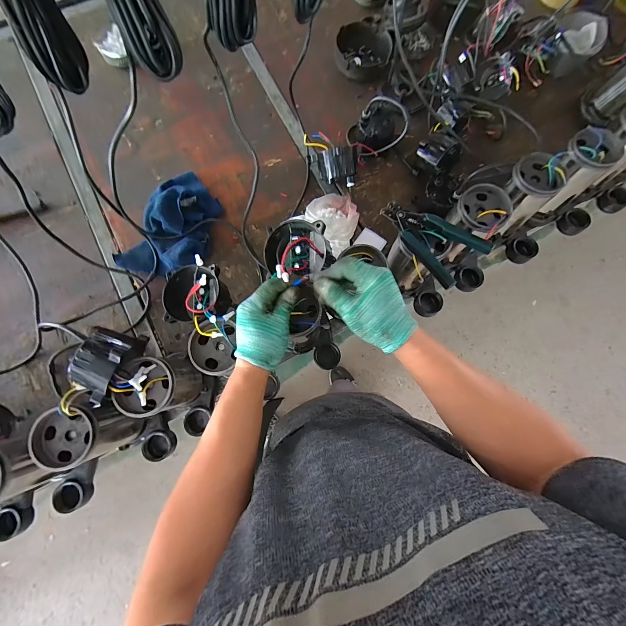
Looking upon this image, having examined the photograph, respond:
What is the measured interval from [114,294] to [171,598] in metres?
0.582

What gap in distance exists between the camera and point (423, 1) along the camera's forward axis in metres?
0.797

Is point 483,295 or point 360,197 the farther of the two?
point 483,295

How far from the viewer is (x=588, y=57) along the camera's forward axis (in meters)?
0.719

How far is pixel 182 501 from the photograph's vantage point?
0.314 m

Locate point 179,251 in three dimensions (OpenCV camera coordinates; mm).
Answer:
(-285, -130, 634)

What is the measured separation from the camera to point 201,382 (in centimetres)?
58.9

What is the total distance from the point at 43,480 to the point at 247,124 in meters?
0.859

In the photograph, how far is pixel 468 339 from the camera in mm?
1428

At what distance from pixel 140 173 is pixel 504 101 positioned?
0.907 meters

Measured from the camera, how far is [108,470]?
129.6 centimetres

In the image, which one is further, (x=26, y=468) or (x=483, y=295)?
(x=483, y=295)

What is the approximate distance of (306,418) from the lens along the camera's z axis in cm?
45.7

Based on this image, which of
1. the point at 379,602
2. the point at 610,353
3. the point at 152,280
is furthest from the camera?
the point at 610,353

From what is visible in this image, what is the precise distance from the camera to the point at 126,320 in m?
0.647

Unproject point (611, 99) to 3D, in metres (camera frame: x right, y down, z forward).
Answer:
(0.688, -0.492, 0.686)

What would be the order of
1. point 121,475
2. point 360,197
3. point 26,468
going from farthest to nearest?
point 121,475, point 360,197, point 26,468

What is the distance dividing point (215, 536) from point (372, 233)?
0.619 m

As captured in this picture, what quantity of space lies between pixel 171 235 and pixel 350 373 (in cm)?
98.6

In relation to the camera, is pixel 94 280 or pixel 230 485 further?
pixel 94 280

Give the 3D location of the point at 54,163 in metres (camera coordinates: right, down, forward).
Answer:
(-0.625, -0.361, 0.719)

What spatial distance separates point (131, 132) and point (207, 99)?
0.669ft

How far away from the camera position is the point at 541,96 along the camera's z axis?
0.775 m
